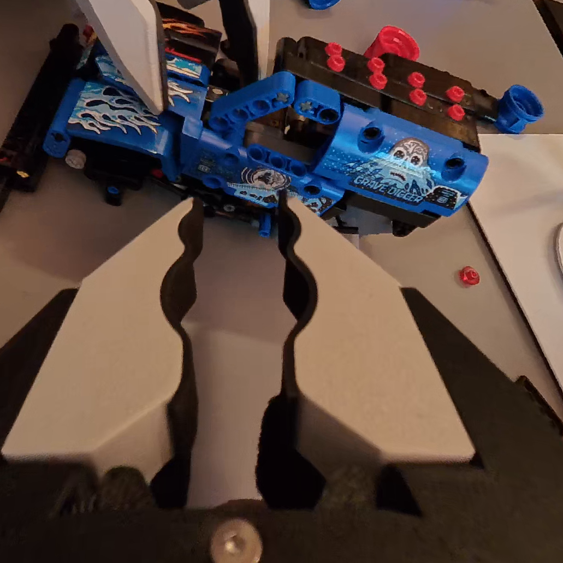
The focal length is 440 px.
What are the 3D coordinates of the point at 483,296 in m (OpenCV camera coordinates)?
(0.110, 0.006, 0.259)

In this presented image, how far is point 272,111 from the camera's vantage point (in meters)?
0.135

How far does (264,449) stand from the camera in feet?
0.583

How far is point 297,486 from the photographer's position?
17.8 cm

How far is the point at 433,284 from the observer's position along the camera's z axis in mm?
248

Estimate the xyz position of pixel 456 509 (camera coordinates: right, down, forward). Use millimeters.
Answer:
(22, 29, 62)

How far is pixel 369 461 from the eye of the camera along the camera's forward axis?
6.8cm

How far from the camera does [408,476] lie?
0.065m

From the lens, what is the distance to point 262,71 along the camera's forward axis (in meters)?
0.144

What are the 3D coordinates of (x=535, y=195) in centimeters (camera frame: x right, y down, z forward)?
(16.8, -6.0, 30.9)

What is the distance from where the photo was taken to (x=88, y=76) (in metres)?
0.144

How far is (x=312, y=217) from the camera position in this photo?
0.119 m
